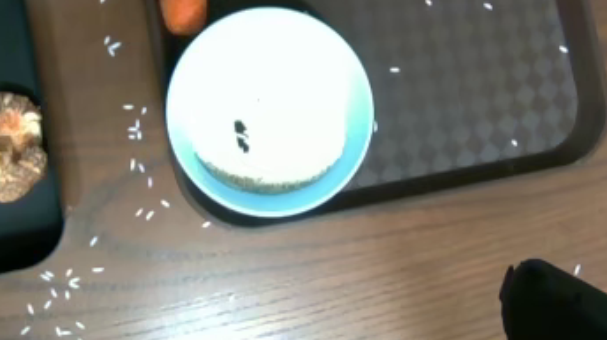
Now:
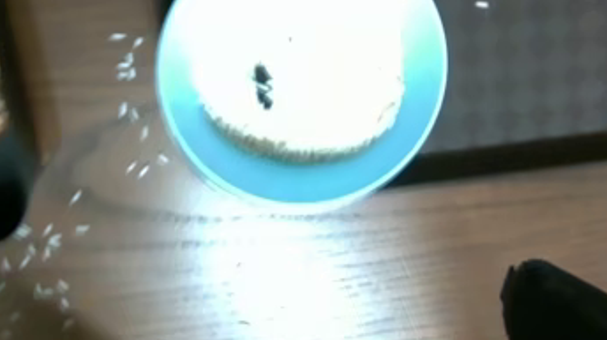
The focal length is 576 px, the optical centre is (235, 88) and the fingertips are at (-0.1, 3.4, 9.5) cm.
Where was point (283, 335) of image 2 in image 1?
out of view
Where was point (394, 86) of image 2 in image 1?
[339, 126]
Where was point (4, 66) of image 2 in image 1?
[43, 129]
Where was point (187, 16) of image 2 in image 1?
[186, 75]
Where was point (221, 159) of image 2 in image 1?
[214, 188]
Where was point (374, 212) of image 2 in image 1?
[336, 239]
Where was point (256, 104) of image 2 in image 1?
[238, 149]
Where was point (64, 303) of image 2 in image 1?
out of view
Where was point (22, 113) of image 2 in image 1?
[54, 168]
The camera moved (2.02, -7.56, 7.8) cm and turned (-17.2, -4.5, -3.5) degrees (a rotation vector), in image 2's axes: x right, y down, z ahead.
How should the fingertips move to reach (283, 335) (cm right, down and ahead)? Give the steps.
In image 1: out of view, so can't triangulate
Depth by eye ≈ 31.5 cm
Right of the camera = (x − centre x) × depth / focal length = (283 − 235) × 31.5 / 576 = 2.6 cm
Down from the camera = (y − centre y) × depth / focal length = (335 − 88) × 31.5 / 576 = 13.5 cm
From the fingertips = (right, down, depth) − fingertips = (2.6, 13.5, 31.5) − (-0.1, 3.4, 9.5) = (2.7, 10.1, 22.0) cm
Between the fingers? no
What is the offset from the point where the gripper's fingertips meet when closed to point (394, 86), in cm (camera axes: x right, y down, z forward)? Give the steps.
In image 1: (339, 126)
Lens distortion: small
Corrected for the turn = (339, 126) rotated by (17.2, 4.5, 3.5) degrees = (393, -42)
Parallax in y = -42 − 86 = -128 px
Pixels from centre = -42 − 88 = -130 px
Depth = (focal length × move down − pixels from centre × move ahead) / parallax = (576 × (-7.56) − (-130) × 7.8) / (-128) = (-4354.56 − (-1014)) / (-128) = -3340.56 / (-128) = 26.1 cm
Right of the camera = (x − centre x) × depth / focal length = (394 − 235) × 26.1 / 576 = 7.2 cm
Down from the camera = (y − centre y) × depth / focal length = (86 − 88) × 26.1 / 576 = -0.1 cm
From the fingertips = (right, down, depth) − fingertips = (7.2, -0.1, 26.1) − (-0.1, 3.4, 9.5) = (7.3, -3.5, 16.6) cm
Between the fingers? no
